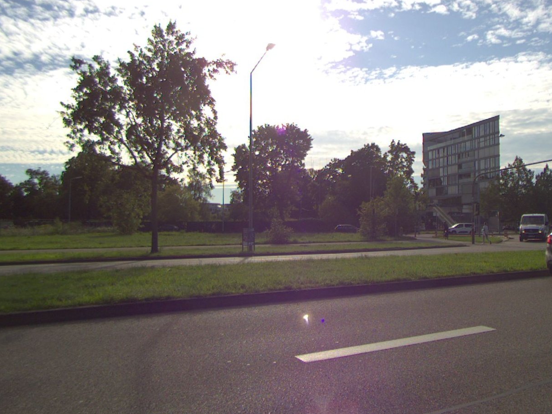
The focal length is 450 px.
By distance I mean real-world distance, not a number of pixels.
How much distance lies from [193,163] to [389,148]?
190ft

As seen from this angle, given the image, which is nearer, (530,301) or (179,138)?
(530,301)

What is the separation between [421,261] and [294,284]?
5204 millimetres

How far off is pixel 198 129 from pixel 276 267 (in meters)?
13.4

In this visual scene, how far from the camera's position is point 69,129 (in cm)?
2203

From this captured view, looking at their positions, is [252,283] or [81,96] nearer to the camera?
[252,283]

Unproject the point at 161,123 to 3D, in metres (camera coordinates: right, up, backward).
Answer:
(-5.94, 4.17, -23.85)

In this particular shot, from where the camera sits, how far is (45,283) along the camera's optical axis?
8123 mm

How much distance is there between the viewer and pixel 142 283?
26.7 ft

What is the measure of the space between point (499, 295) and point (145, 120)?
1955 centimetres

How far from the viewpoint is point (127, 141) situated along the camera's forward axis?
21.4 metres

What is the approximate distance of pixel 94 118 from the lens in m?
22.2

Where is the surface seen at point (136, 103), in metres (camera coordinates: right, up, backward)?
(-7.12, 5.12, -23.63)

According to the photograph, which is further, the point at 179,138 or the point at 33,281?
the point at 179,138

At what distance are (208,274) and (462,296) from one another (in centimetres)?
489

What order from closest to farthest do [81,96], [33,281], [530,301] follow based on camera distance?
[530,301] < [33,281] < [81,96]

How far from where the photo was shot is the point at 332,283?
8.49m

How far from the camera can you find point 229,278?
8297 millimetres

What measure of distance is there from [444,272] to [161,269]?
637cm

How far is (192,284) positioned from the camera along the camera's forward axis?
7.92m

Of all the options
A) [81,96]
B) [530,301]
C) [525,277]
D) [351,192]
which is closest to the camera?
[530,301]

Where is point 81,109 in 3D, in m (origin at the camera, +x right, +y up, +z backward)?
(-8.26, 3.97, -19.73)

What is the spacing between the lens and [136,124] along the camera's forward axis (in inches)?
918
